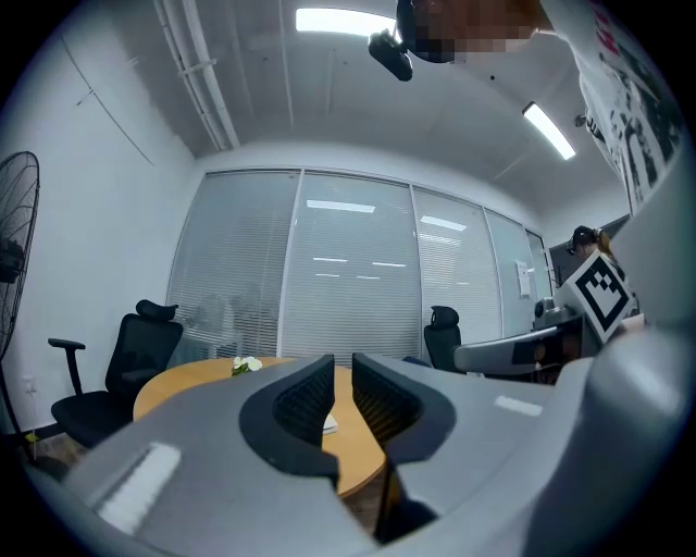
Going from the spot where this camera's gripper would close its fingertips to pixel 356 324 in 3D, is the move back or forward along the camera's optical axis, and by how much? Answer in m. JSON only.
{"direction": "forward", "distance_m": 1.084}

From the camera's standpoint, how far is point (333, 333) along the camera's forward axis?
3.806 ft

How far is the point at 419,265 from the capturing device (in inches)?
53.86

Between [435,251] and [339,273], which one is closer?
[339,273]

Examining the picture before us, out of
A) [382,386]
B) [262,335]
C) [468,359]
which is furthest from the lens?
[262,335]

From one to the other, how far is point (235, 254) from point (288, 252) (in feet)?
1.48

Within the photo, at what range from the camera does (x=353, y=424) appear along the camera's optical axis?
39.3cm

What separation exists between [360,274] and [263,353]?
0.94 meters

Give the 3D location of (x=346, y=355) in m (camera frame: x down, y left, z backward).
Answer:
(0.587, -0.022, -1.138)

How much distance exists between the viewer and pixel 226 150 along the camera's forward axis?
1.35 m

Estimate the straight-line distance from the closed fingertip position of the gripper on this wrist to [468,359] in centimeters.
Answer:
11.4

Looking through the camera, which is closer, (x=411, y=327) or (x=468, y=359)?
(x=468, y=359)

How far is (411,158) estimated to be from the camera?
1.65 meters

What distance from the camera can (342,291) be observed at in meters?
1.23

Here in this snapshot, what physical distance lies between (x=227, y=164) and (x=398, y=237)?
1904mm

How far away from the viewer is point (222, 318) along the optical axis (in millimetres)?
1067

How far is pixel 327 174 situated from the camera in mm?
1439

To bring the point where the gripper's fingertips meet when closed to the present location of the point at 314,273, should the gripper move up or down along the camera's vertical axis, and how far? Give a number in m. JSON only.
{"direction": "up", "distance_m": 0.071}

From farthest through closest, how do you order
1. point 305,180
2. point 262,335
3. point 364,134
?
point 364,134 → point 305,180 → point 262,335

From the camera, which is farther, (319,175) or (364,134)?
(364,134)

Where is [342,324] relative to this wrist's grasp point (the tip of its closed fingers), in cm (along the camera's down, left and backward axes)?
(30.9, 1.8, -107.1)

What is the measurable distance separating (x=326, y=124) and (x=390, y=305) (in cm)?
221.0

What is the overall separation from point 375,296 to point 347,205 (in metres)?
0.83

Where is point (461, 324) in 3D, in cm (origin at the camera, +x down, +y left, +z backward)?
(46.3, -111.8, -131.7)

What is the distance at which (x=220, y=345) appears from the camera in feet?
3.35

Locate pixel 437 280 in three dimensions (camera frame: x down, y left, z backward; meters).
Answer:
(0.038, -0.856, -1.364)

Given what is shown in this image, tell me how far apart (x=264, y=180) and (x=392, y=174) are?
129.2cm
